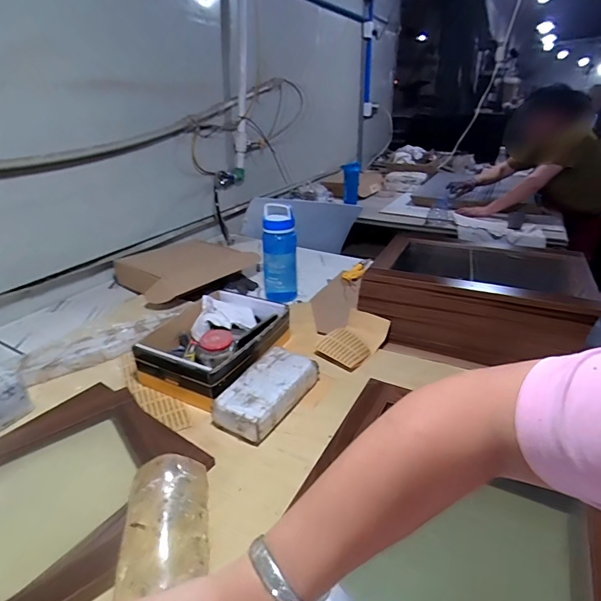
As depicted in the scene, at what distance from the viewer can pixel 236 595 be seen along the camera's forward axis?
10.24 inches

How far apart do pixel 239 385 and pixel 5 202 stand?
37.63 inches

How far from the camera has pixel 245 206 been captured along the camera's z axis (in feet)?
6.422

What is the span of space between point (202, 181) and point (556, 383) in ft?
5.430

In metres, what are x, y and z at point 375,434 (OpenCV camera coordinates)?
(0.053, 0.096, 0.281)

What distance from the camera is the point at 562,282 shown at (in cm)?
103.1

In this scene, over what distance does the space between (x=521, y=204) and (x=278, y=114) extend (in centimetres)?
148.6

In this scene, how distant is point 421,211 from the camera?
223.1 cm

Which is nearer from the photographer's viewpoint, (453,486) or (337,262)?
(453,486)

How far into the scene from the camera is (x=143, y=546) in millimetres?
314

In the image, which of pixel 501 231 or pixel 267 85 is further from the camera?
pixel 267 85

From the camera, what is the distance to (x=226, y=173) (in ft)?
5.876

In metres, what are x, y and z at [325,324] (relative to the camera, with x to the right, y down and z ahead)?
(0.074, 0.073, 1.194)

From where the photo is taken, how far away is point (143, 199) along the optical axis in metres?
1.527

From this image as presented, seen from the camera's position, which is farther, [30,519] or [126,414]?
[126,414]

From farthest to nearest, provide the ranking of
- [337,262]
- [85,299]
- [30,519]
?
[337,262]
[85,299]
[30,519]

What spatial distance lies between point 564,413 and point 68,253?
4.825ft

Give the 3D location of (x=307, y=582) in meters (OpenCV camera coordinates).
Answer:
(0.005, 0.186, 0.259)

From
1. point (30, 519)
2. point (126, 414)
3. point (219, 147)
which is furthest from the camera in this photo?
point (219, 147)

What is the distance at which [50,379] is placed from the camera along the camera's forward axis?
2.860ft

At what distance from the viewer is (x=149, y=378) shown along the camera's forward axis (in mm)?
847

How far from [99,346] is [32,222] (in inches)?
22.57

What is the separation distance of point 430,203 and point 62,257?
1.928 metres
